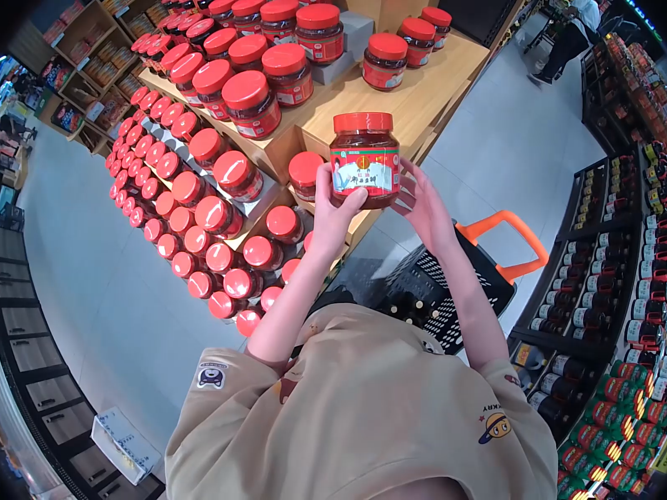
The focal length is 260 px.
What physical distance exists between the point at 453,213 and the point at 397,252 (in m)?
0.438

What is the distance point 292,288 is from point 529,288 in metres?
1.865

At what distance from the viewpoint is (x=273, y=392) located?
0.820ft

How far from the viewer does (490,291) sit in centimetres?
87.4

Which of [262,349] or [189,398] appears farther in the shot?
[262,349]

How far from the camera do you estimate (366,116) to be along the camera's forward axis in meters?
0.260

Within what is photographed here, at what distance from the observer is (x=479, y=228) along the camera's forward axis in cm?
71.6

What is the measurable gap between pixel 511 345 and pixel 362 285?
1.093 m

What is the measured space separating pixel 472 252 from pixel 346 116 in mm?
768

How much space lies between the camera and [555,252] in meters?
1.340

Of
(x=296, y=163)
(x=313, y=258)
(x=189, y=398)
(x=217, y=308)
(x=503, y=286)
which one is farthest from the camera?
(x=503, y=286)

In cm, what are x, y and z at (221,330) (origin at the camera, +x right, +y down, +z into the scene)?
(-60.1, 42.6, 123.1)

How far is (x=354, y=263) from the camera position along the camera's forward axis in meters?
1.425

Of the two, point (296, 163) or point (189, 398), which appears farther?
point (296, 163)

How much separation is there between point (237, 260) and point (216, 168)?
0.271m

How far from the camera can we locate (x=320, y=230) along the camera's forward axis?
31.6cm

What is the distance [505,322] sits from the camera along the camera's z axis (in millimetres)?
1436

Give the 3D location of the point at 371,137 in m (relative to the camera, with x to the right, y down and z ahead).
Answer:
(0.044, -0.131, 0.275)

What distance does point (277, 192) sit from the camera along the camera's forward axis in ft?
1.975

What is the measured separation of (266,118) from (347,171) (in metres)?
0.204

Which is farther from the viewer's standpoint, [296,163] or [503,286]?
[503,286]

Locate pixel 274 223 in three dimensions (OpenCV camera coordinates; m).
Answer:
(-0.162, -0.074, 0.686)

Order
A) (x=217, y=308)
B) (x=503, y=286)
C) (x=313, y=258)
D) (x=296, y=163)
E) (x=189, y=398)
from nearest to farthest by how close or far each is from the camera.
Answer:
(x=189, y=398) < (x=313, y=258) < (x=296, y=163) < (x=217, y=308) < (x=503, y=286)
